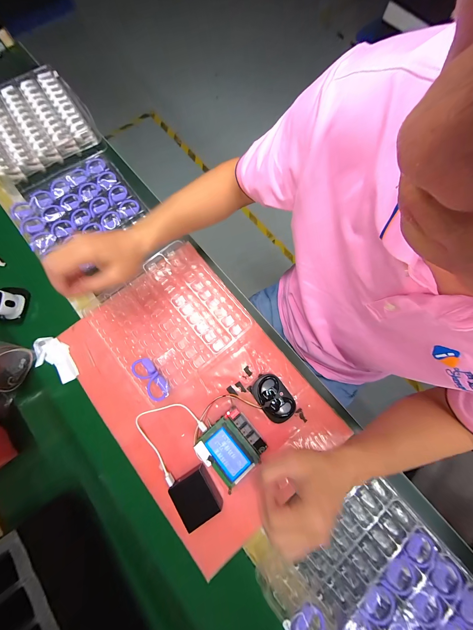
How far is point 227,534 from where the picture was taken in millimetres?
349

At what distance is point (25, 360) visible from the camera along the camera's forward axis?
1.369 feet

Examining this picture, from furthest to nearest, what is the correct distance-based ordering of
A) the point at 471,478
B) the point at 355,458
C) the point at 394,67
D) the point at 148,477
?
the point at 471,478 > the point at 148,477 > the point at 355,458 > the point at 394,67

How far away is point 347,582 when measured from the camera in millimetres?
317

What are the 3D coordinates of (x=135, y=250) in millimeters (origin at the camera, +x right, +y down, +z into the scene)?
(-162, -104, 339)

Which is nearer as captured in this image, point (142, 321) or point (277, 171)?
point (277, 171)

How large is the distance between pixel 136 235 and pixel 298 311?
0.372 meters

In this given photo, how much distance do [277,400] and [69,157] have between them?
0.737 m

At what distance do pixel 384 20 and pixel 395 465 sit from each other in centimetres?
274.8

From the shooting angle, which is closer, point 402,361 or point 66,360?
point 402,361

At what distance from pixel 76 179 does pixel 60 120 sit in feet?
0.557

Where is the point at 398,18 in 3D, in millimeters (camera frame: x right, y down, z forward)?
(1101, -2026, 1440)

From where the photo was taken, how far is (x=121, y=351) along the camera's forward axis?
0.410 m

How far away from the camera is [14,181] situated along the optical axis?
495 mm

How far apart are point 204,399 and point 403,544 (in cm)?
37.8

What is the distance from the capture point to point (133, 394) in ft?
1.377

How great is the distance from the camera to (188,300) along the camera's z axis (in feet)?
1.453

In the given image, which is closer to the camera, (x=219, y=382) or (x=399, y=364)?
(x=399, y=364)

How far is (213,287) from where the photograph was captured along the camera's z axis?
45.4 centimetres

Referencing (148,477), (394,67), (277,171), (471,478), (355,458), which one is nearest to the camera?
(394,67)

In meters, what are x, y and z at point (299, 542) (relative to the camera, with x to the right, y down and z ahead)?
(0.069, 0.249, 0.231)

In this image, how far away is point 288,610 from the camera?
30.1 centimetres

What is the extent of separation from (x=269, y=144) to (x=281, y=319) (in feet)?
1.266
